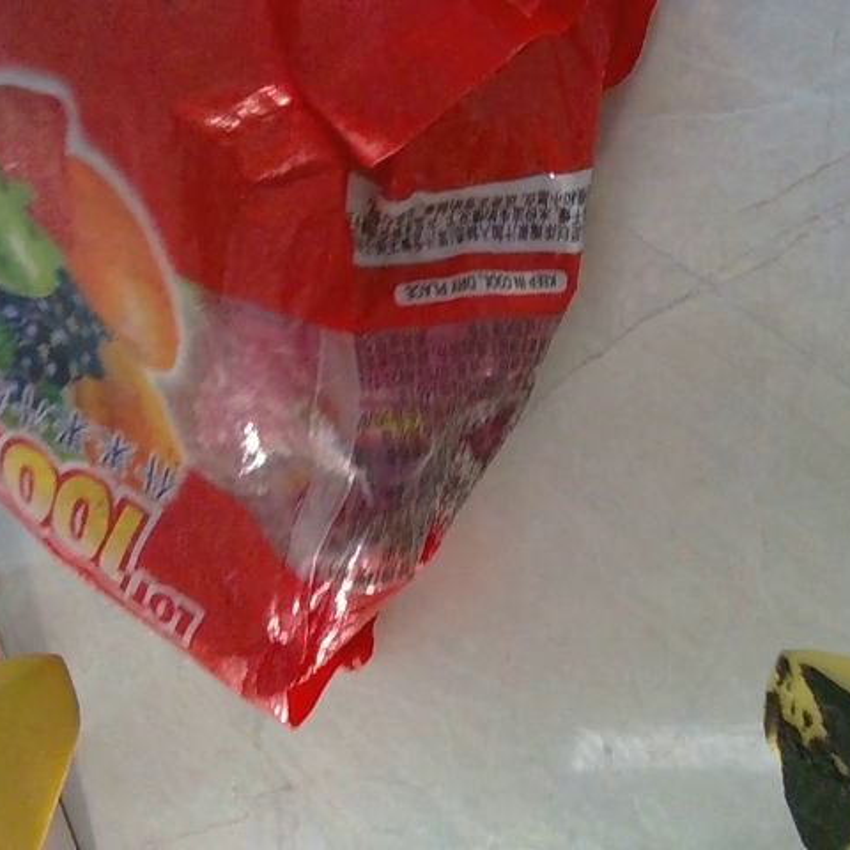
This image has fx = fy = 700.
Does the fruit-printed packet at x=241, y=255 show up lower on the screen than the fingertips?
no

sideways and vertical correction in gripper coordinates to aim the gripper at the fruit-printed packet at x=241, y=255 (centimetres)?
2.4 cm to the left and 5.2 cm up

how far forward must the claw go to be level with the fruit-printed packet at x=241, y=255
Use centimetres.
2.6 cm

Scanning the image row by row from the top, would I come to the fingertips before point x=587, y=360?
no

